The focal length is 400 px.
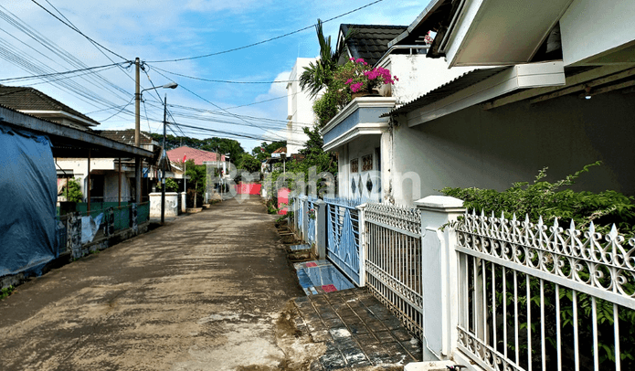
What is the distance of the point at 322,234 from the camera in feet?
28.4

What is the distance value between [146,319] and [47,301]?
2283 mm

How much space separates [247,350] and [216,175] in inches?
1630

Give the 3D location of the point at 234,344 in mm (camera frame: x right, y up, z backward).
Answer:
(-911, -1736, -4405)

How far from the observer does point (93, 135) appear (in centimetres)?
1110

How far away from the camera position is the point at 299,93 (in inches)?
1269

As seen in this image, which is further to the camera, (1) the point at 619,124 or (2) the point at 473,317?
(1) the point at 619,124

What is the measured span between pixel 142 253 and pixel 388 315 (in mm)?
8202

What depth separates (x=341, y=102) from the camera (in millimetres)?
10402

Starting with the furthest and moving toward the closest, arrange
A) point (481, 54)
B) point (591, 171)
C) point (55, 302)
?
point (591, 171)
point (55, 302)
point (481, 54)

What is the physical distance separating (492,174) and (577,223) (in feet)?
19.4

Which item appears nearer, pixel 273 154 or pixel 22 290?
pixel 22 290

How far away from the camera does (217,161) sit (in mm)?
49757

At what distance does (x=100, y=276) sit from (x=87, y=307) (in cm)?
234

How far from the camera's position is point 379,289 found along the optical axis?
16.9 ft

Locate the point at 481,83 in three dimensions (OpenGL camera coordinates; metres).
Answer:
(2.15, 1.34, -5.31)

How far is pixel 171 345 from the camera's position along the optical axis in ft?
14.2

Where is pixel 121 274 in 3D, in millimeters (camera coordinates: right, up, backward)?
(-3970, -1800, -8104)

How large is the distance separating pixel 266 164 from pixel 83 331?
4632 centimetres

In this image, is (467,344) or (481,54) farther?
(481,54)

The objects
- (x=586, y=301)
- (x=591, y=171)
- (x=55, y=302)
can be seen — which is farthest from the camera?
(x=591, y=171)

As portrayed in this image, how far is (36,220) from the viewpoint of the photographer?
7.97 meters

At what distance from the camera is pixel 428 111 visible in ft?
23.2
